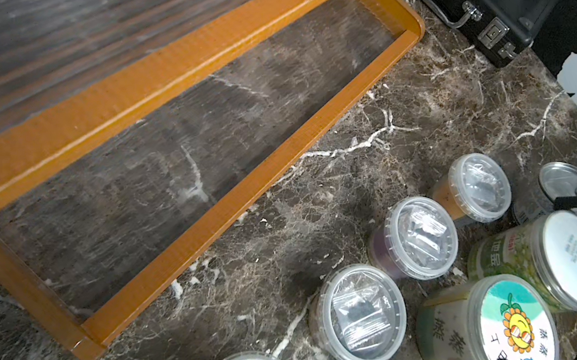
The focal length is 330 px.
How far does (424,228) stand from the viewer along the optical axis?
28.6cm

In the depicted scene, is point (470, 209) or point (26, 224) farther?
point (470, 209)

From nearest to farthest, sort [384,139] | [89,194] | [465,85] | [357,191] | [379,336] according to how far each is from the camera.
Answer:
[379,336] < [89,194] < [357,191] < [384,139] < [465,85]

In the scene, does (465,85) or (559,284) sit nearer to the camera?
(559,284)

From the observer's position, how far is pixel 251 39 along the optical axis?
0.628 feet

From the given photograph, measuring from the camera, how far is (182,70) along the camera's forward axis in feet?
0.56

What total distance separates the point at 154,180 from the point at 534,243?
0.34 metres

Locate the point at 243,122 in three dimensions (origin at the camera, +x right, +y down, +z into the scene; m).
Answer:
(-0.044, -0.055, 0.353)

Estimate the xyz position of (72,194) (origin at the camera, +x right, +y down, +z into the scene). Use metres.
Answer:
(-0.168, 0.011, 0.290)

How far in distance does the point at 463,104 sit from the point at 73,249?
474mm

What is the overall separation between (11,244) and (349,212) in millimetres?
271

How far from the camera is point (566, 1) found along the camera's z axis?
552mm

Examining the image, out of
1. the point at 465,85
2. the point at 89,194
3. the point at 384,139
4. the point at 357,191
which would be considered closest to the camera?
the point at 89,194

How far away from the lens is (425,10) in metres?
0.51

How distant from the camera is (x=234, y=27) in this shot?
0.622 feet

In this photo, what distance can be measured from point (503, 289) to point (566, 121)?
42.7 cm

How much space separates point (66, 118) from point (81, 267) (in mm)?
161

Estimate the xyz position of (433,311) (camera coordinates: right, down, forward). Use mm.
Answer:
(137, 117, 293)

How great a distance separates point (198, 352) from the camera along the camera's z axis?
0.27 metres

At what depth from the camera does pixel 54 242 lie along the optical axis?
273 millimetres

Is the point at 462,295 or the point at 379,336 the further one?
the point at 462,295

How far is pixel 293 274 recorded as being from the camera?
0.994ft

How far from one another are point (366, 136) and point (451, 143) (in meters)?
0.13
